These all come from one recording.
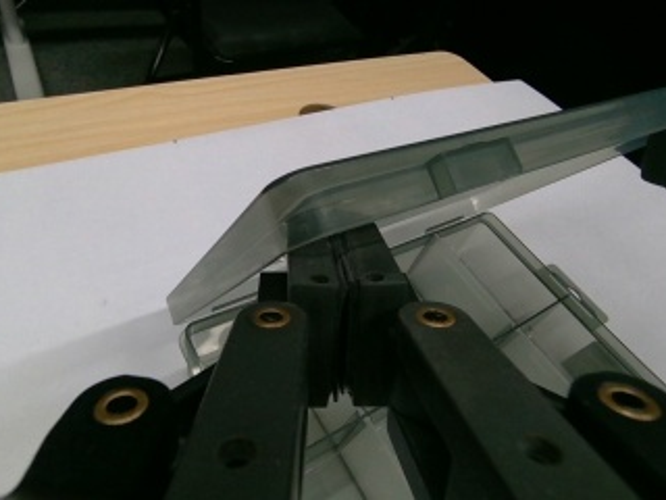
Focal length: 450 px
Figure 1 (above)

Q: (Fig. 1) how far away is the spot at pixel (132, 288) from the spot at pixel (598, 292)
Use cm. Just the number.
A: 30.3
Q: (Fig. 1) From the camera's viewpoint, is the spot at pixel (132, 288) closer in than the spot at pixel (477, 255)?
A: yes
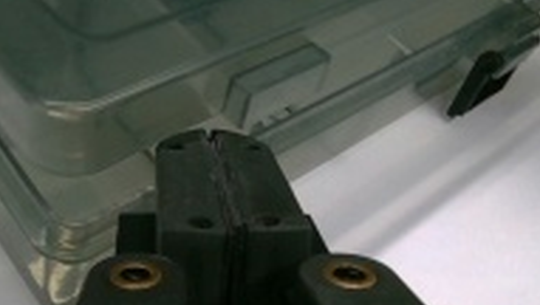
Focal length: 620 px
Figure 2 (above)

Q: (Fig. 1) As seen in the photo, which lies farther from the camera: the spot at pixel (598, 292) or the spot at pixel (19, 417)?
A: spot at pixel (598, 292)
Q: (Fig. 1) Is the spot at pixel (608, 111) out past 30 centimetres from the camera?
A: no
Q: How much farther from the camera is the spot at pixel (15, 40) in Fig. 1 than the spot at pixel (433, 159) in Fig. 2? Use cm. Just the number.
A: 106.0
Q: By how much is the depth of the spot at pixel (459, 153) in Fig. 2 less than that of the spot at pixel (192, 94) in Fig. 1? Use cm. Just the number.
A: 17.4
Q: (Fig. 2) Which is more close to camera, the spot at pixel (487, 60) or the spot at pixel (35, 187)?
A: spot at pixel (35, 187)
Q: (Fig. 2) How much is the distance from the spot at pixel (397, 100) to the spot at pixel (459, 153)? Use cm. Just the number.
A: 3.3
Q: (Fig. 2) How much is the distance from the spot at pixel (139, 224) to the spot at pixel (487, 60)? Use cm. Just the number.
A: 14.2
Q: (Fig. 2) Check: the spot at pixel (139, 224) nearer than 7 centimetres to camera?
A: no
